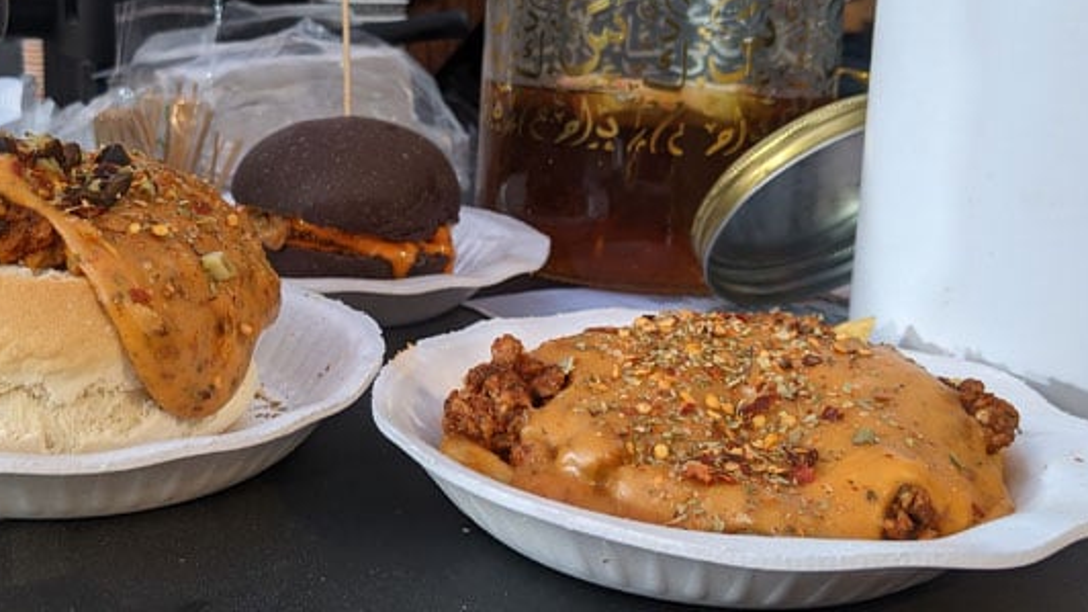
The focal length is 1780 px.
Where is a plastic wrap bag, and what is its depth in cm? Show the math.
Position in the image: (254, 82)
Endpoints: (115, 74), (442, 99)
Size in the image = √((442 - 115)² + (99 - 74)²) = 328 px
Actual size ≈ 17.9 cm
Distance = focal length × actual size / size in the image = 1780 × 17.9 / 328 = 97.1 cm
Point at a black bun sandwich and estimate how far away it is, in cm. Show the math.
Position in the image: (350, 199)
Endpoints: (232, 181), (459, 215)
Size in the image = √((459 - 232)² + (215 - 181)²) = 230 px
Actual size ≈ 9.2 cm
Distance = focal length × actual size / size in the image = 1780 × 9.2 / 230 = 71.2 cm
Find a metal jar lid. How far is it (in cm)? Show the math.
Position in the image: (786, 211)
Endpoints: (729, 299), (862, 95)
Size in the image = √((862 - 729)² + (299 - 95)²) = 244 px
Actual size ≈ 8.9 cm
Distance = focal length × actual size / size in the image = 1780 × 8.9 / 244 = 64.9 cm
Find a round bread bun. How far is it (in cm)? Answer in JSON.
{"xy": [7, 361], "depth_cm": 51.4}
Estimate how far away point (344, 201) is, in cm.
70.0
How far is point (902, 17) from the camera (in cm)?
58.7
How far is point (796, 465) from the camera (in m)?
0.466
